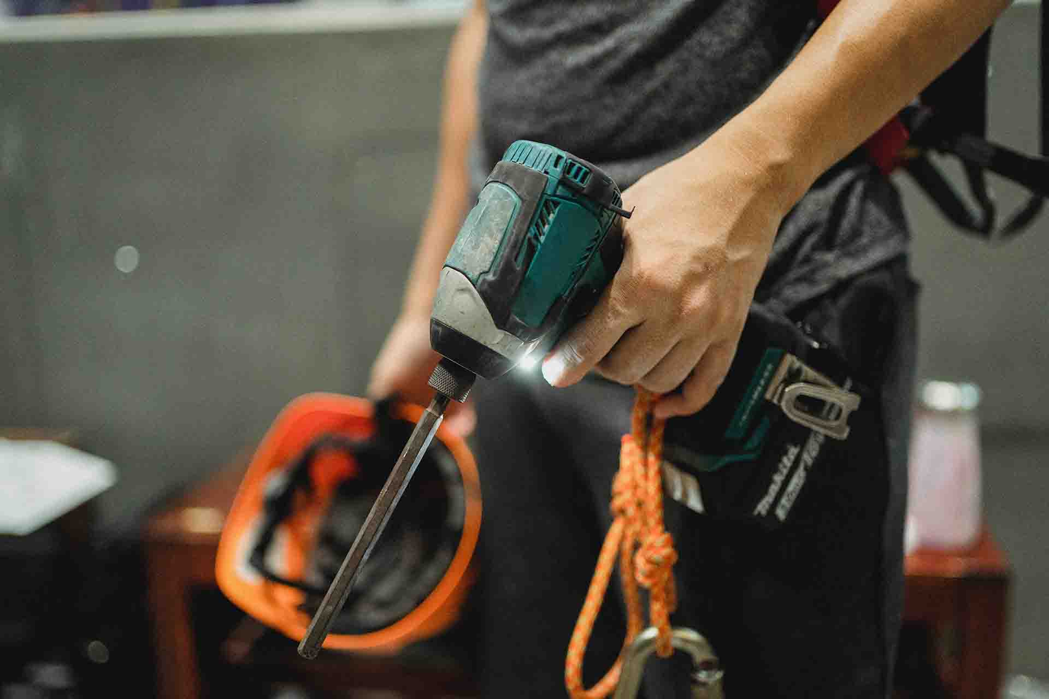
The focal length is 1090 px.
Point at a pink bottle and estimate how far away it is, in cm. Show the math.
Location: (945, 467)
Endpoints: (941, 547), (949, 384)
Span in the image = sqrt((949 - 941)**2 + (547 - 384)**2) = 163 px
Actual span ~ 15.0 cm
Depth = focal length * actual span / span in the image = 1090 * 15.0 / 163 = 100.3 cm
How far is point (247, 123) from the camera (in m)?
1.233
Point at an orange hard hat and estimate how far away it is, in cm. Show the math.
Location: (330, 513)
Endpoints: (234, 506), (475, 544)
Span in the image = sqrt((475 - 234)**2 + (544 - 506)**2) = 244 px
Actual span ~ 22.1 cm
Depth = focal length * actual span / span in the image = 1090 * 22.1 / 244 = 98.7 cm
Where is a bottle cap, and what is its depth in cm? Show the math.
Location: (949, 396)
Endpoints: (918, 395), (979, 397)
Span in the image = sqrt((979 - 918)**2 + (397 - 395)**2) = 61 px
Actual span ~ 5.6 cm
Depth = focal length * actual span / span in the image = 1090 * 5.6 / 61 = 100.1 cm
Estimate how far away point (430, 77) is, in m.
1.195
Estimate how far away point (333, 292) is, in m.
1.283
